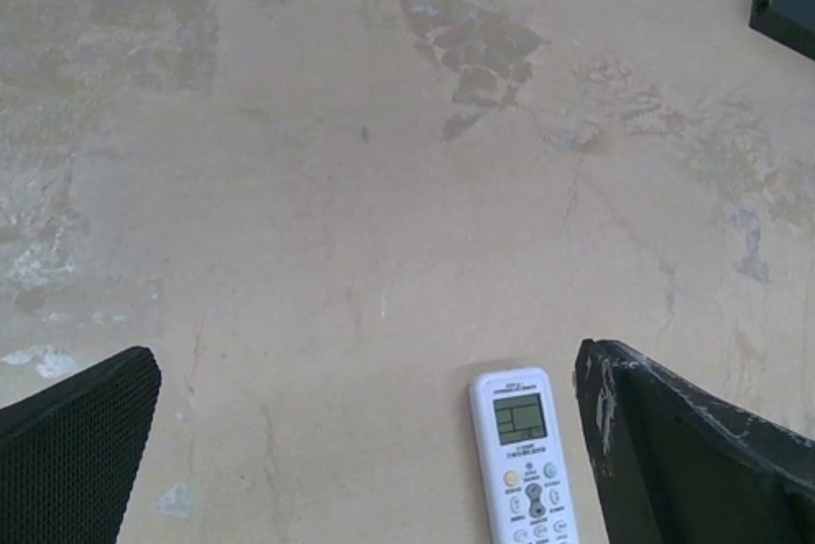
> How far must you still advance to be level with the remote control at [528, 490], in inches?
3.0 inches
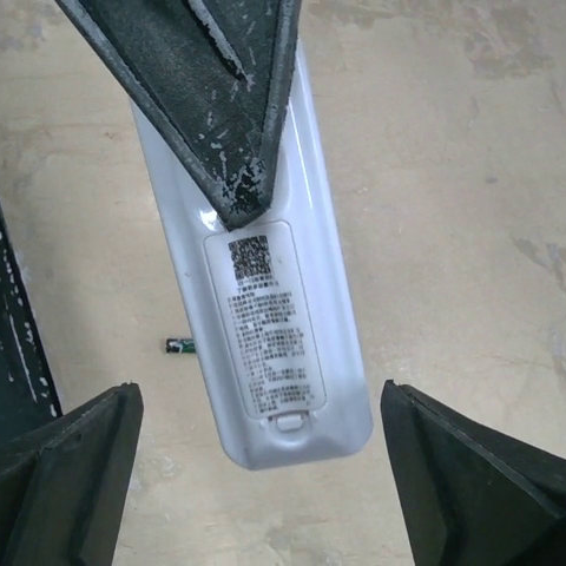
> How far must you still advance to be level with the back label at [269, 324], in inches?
0.3 inches
